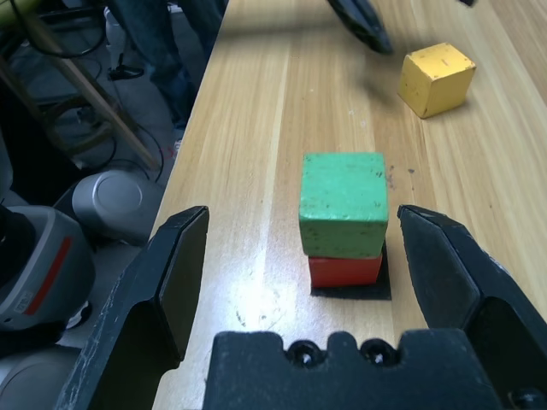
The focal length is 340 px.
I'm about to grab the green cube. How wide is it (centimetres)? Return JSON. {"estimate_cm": 3.8}
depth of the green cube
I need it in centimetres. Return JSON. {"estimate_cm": 14.6}
